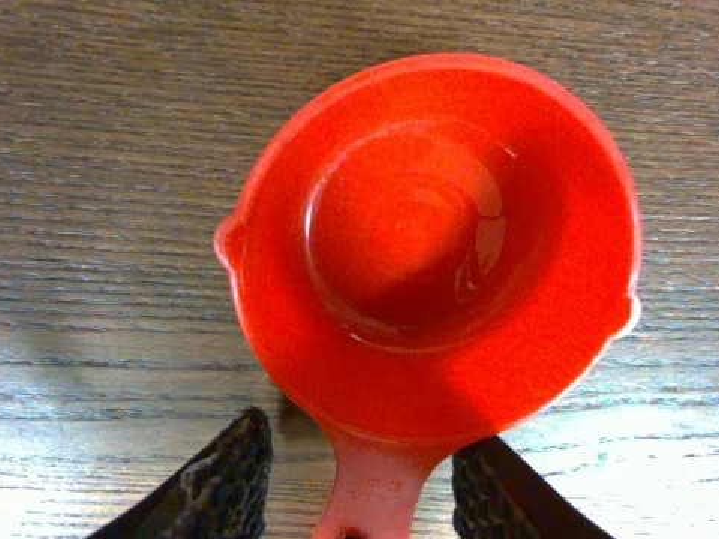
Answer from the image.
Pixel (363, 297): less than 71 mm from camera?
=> no
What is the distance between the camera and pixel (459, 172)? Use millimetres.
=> 92 mm
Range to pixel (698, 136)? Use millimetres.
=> 99 mm
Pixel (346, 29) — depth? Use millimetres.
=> 94 mm
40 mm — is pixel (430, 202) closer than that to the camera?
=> no
